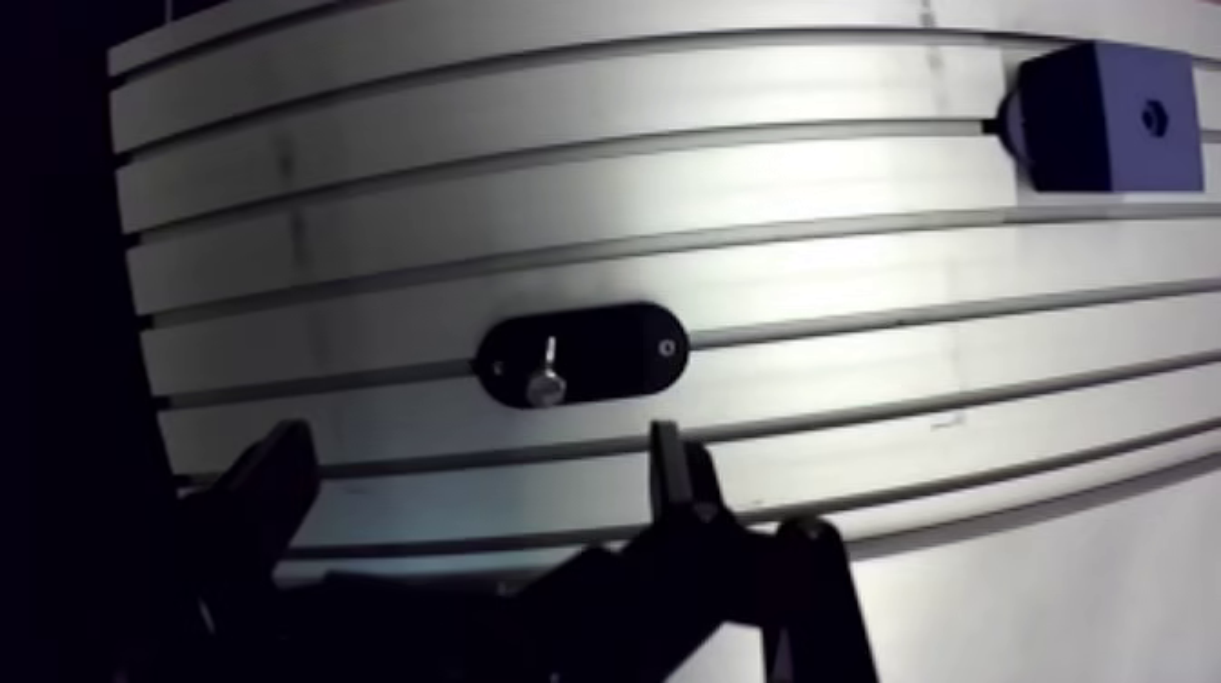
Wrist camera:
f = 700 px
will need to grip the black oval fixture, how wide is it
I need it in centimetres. approximately 4.4 centimeters
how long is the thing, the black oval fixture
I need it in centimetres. approximately 10.4 centimeters
